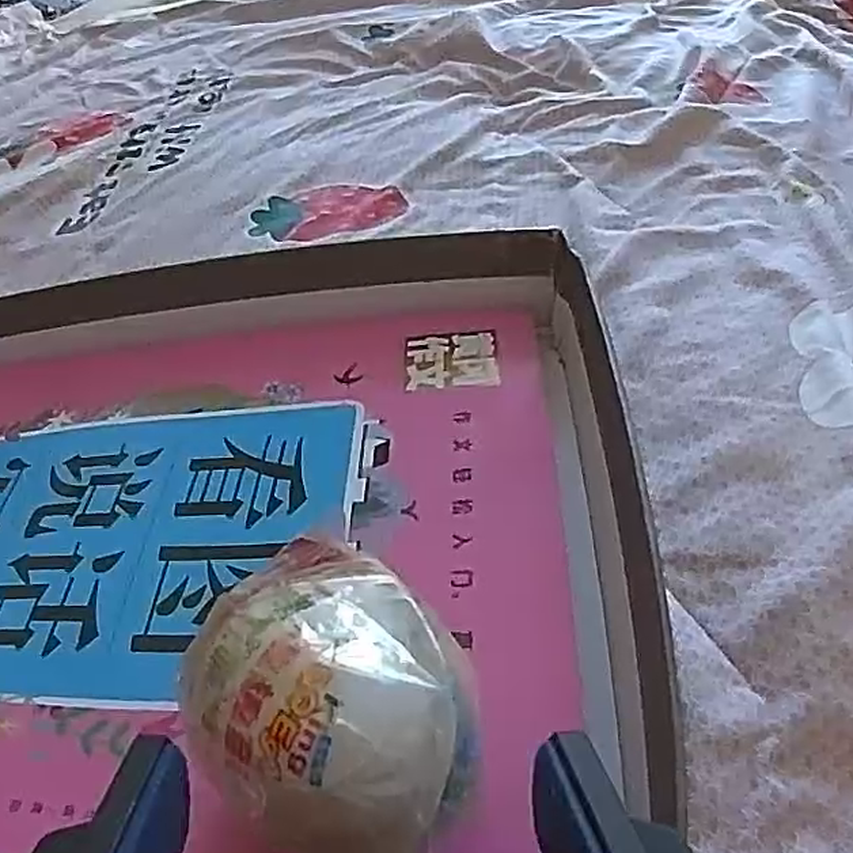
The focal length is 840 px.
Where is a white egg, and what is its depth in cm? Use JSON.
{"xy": [329, 726], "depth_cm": 12.1}
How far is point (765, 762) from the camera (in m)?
0.16
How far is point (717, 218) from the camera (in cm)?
33.2
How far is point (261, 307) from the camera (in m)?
0.30
